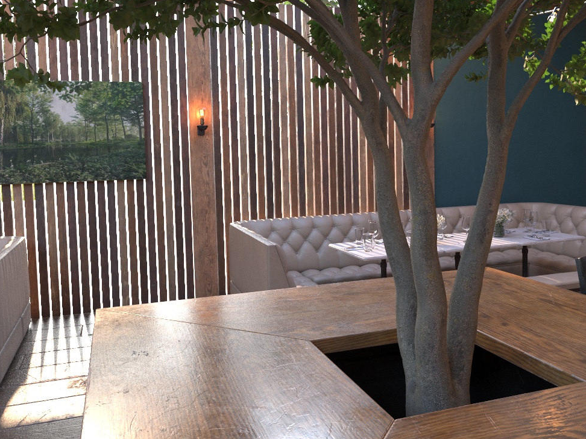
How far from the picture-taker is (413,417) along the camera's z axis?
116cm

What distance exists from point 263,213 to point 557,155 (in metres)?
4.22

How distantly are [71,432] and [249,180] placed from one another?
332 centimetres

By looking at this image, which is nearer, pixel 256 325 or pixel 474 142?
pixel 256 325

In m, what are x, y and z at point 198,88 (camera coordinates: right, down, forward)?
(-1.00, -1.40, 5.59)

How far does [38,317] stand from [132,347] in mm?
4301

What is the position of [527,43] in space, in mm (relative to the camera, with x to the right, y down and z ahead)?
(912, -684, 2044)

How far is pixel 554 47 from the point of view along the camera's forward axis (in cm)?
131

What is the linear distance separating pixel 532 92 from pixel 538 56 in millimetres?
477

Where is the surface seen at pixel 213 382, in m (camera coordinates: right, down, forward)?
(-0.20, 0.41, 1.36)

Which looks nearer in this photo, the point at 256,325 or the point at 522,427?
the point at 522,427

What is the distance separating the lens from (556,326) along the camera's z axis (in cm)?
172

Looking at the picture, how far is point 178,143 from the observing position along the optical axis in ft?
18.3

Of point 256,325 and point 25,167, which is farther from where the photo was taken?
point 25,167

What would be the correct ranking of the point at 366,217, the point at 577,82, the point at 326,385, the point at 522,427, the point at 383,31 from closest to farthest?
1. the point at 522,427
2. the point at 326,385
3. the point at 383,31
4. the point at 577,82
5. the point at 366,217

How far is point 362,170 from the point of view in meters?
6.30

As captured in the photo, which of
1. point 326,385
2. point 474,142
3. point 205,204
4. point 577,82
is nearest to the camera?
point 326,385

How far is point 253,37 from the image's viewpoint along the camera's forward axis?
226 inches

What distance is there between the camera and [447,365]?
4.60ft

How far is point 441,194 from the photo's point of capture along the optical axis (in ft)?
22.1

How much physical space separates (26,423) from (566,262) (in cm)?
531

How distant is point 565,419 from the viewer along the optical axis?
44.8 inches

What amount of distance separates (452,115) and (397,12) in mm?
5034
